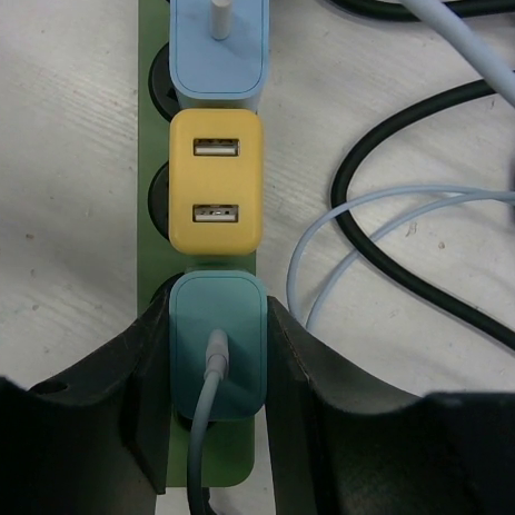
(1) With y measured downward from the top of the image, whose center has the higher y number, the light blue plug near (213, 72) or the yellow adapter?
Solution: The yellow adapter
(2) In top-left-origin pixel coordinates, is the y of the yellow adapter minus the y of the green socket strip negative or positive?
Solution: Negative
